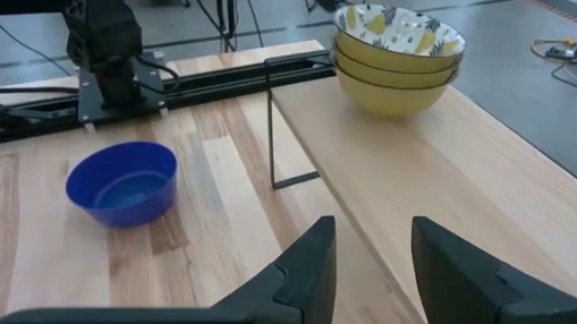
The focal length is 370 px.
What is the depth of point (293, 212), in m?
0.460
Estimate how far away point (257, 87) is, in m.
0.665
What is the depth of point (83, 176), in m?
0.437
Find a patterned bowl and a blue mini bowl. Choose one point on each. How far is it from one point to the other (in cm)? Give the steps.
Patterned bowl: at (395, 39), depth ≈ 37.8 cm
Blue mini bowl: at (122, 180), depth ≈ 47.6 cm
Offset across the image ≈ 37.0 cm
Depth offset = 47.6 − 37.8 = 9.8 cm
Distance = √(offset across the image² + depth offset²) = √(37.0² + 9.8²) = 38.3 cm
